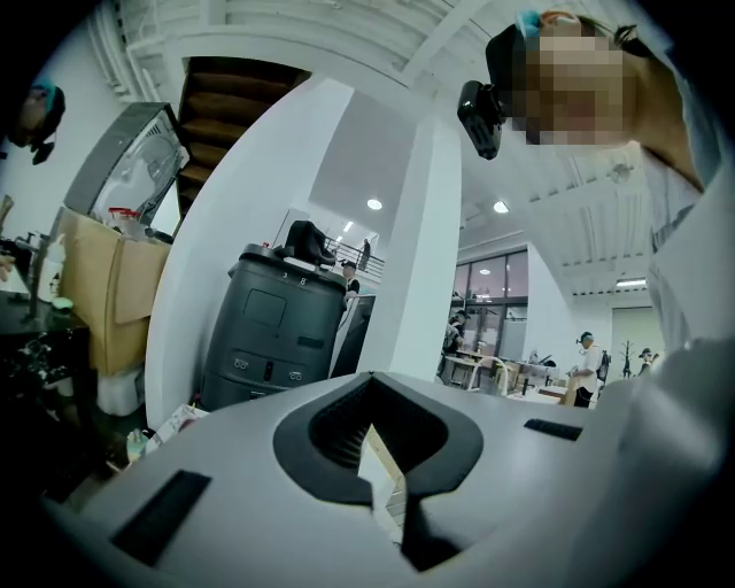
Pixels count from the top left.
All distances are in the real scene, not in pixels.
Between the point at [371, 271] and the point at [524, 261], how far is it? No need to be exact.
5357 mm.
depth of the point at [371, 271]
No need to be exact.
6556 mm.
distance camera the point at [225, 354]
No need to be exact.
555 mm.
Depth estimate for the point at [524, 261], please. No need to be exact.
4472 mm.
